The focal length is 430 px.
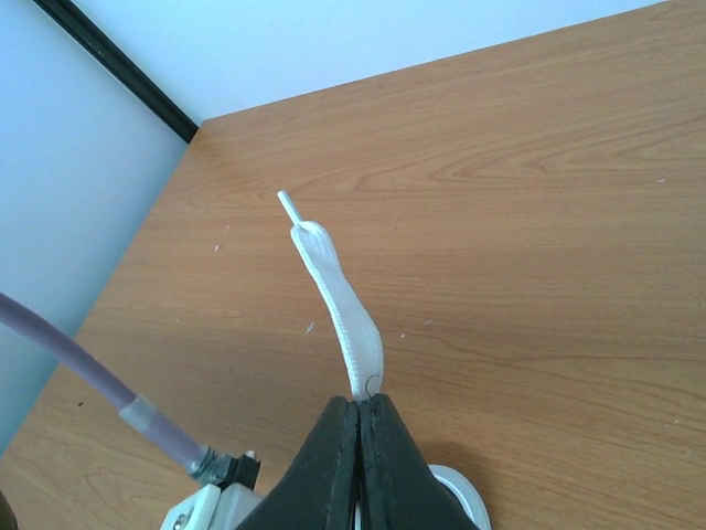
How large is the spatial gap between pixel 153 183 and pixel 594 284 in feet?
2.44

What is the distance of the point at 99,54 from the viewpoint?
694 millimetres

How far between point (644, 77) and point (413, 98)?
0.25 meters

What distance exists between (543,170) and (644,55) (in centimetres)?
15.2

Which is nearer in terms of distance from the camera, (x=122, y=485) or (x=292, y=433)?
(x=292, y=433)

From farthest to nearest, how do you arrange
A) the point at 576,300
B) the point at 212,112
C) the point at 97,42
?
the point at 212,112, the point at 97,42, the point at 576,300

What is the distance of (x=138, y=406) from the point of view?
155 mm

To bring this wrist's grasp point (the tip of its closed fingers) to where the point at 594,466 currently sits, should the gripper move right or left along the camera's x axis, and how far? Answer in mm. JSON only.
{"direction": "right", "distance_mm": 147}

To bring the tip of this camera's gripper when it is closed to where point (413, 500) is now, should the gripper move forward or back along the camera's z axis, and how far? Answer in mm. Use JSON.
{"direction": "back", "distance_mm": 41}

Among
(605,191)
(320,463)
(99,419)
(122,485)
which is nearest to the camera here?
(320,463)

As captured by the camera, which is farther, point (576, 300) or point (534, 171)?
point (534, 171)

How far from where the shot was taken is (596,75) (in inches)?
16.49

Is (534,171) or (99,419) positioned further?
(99,419)

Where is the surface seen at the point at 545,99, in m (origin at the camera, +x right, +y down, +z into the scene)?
(0.194, -0.166, 0.434)

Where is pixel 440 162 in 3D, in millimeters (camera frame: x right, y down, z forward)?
(93, -108, 459)

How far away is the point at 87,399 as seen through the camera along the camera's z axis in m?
0.54

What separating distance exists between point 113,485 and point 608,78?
2.098 ft

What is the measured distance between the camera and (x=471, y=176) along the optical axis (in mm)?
430

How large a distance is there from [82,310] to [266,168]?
0.39 meters

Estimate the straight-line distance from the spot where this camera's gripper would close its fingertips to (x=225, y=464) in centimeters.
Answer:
8.8

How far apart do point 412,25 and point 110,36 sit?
50.8 cm

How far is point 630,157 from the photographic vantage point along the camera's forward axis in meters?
0.36

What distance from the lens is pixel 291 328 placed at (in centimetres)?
43.9

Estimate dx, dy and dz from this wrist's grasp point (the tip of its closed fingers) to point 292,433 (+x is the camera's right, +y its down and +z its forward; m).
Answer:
(-0.054, 0.113, 0.280)

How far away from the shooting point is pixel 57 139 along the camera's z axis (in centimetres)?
66.2

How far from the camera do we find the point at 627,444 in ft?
0.85

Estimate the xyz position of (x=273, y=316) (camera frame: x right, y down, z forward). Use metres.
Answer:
(-0.086, 0.055, 0.461)
